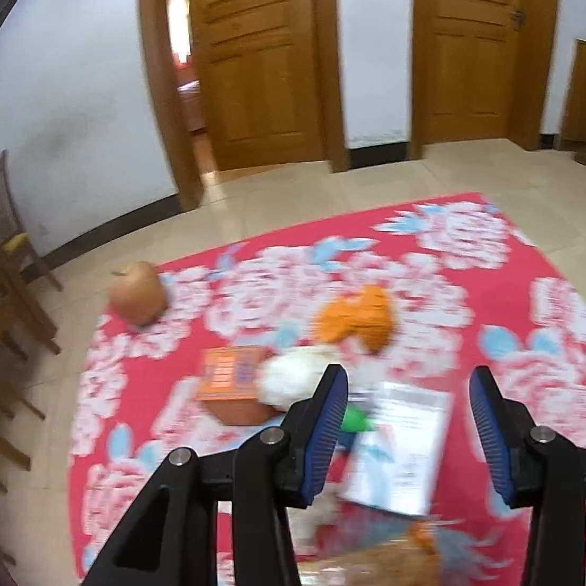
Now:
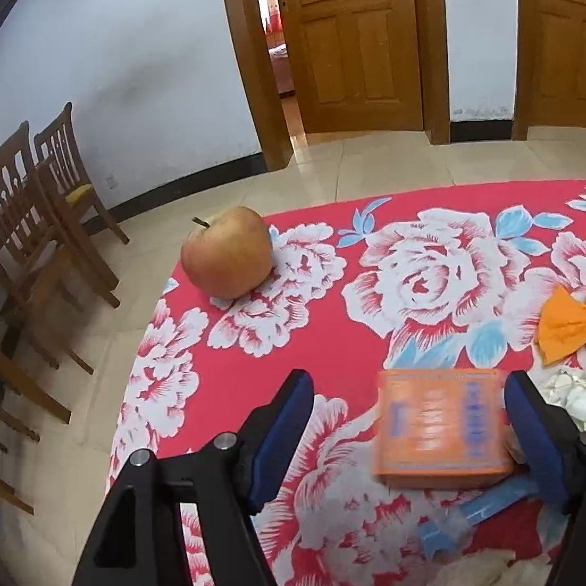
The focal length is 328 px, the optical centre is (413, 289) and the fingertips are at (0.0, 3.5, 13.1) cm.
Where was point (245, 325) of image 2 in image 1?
[150, 340]
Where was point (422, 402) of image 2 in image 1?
[219, 364]
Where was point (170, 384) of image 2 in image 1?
[107, 384]
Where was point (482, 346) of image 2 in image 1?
[280, 338]
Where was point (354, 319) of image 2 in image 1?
[211, 329]
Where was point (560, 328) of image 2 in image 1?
[328, 322]
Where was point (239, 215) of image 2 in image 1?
[140, 266]
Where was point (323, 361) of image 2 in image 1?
[193, 356]
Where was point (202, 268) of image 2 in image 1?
[121, 306]
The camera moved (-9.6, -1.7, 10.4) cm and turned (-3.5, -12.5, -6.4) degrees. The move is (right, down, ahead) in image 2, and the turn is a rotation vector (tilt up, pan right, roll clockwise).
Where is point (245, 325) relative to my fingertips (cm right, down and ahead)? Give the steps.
In image 1: (150, 340)
Lens distortion: too large to triangulate
Depth by eye ≈ 20.8 cm
Right of the camera ≈ -11.8 cm
Down from the camera ≈ 2.6 cm
Offset = (right, down, depth) − fingertips = (-11.8, 2.6, 20.8) − (0.0, 3.5, 13.1) = (-11.8, -0.9, 7.7) cm
Between the fingers? no
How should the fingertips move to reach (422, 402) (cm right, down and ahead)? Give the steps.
In image 1: (219, 364)
Lens distortion: too large to triangulate
Depth by eye ≈ 11.9 cm
Right of the camera ≈ 0.4 cm
Down from the camera ≈ 4.3 cm
Offset = (right, down, depth) − fingertips = (0.4, 4.3, 11.9) − (0.0, 3.5, 13.1) = (0.4, 0.8, -1.2) cm
Between the fingers? yes
